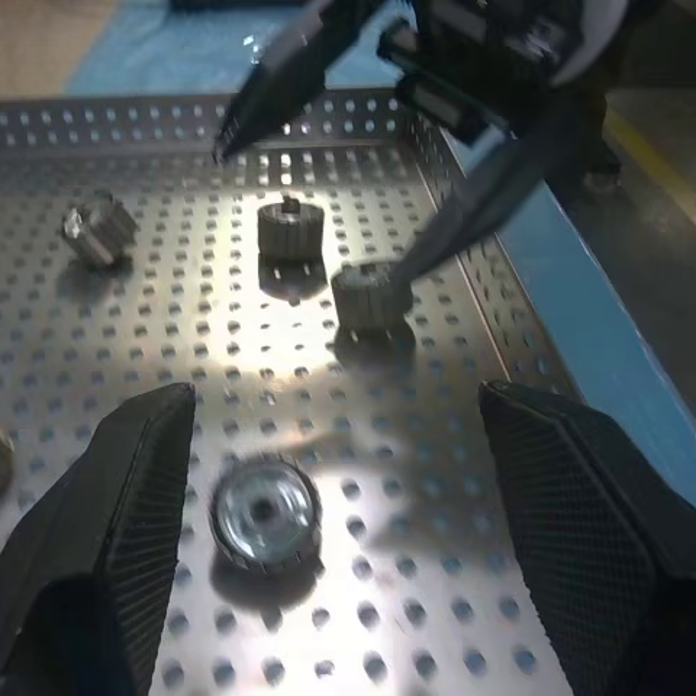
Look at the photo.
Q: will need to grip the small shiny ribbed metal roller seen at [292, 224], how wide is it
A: 33 millimetres
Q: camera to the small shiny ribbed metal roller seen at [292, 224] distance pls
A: 285 millimetres
